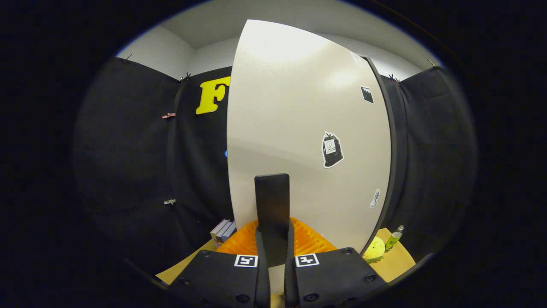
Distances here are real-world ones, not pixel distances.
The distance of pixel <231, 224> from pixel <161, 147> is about 81.0 cm.
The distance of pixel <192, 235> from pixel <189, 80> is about 151.3 cm.
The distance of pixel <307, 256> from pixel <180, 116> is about 118.3 cm.
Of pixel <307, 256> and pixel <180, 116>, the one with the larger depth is pixel <180, 116>.
